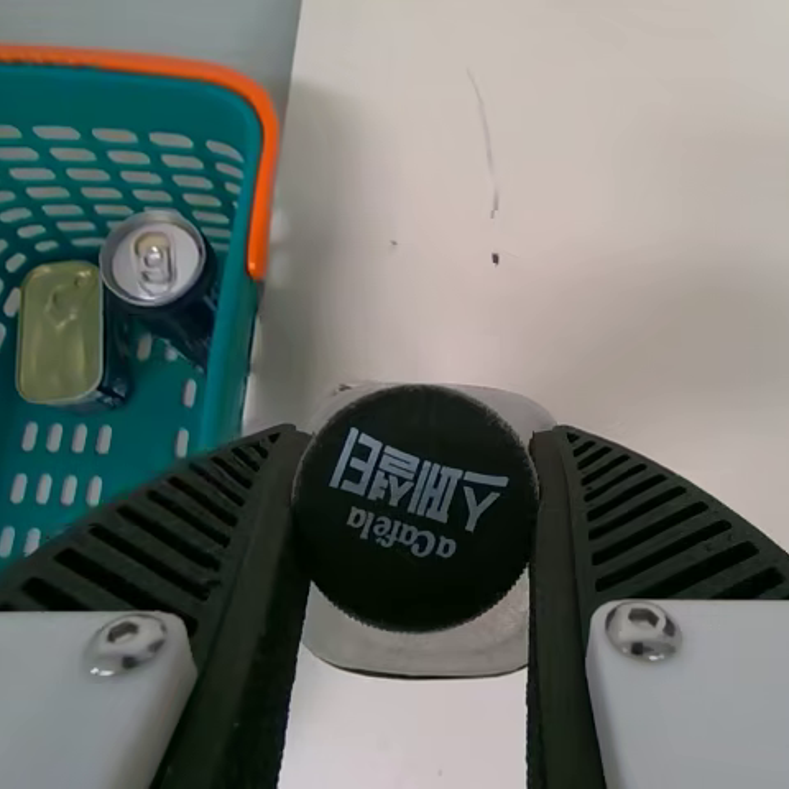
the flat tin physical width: 5.8 centimetres
